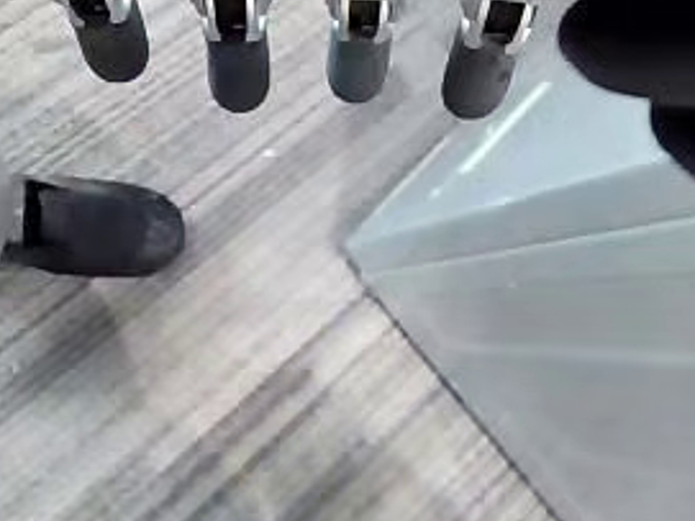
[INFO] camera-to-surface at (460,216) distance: 468 millimeters.
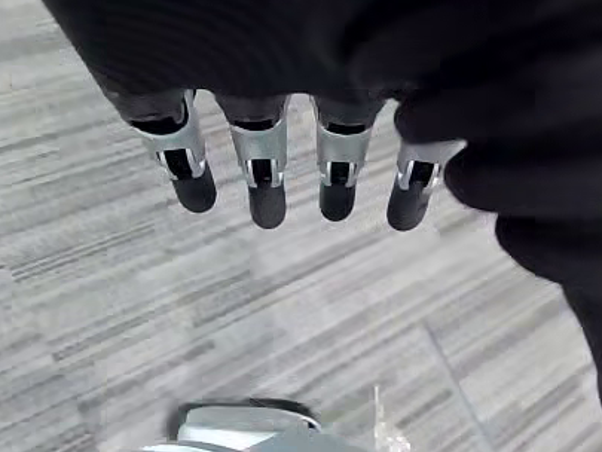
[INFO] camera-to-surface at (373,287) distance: 756 millimeters.
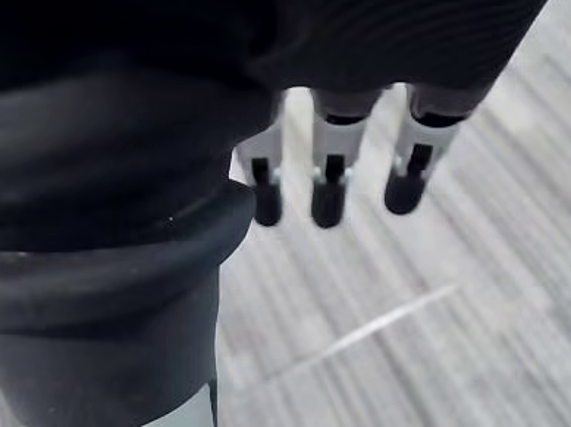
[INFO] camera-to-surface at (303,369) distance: 582 millimeters.
